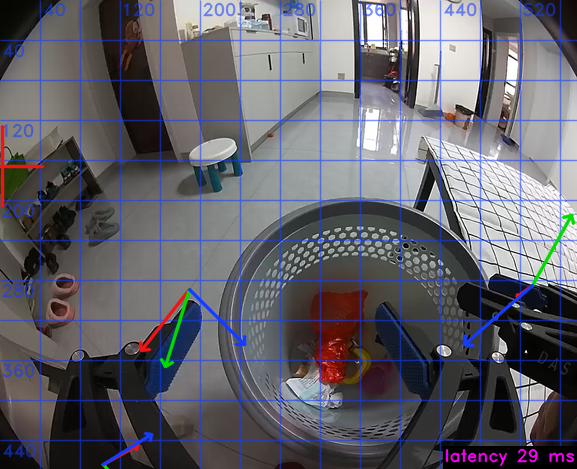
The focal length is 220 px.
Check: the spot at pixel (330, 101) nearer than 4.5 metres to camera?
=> Yes
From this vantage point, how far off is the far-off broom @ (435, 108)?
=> About 1.911 metres.
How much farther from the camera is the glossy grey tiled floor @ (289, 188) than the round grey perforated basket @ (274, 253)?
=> 0.847 metres more distance.
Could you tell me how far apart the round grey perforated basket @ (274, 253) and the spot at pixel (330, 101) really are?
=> Looks like 2.729 metres.
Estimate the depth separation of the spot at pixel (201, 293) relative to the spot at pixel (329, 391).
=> My estimate is 0.438 metres.
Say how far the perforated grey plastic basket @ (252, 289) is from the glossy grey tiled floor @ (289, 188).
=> The distance is about 0.925 metres.
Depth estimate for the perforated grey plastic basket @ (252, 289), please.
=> Looks like 0.209 metres.
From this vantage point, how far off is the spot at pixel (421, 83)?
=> 1.868 metres.
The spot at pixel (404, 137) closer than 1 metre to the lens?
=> No
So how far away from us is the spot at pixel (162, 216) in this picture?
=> The depth is 1.018 metres.
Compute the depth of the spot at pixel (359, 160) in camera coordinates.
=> 1.248 metres, roughly.
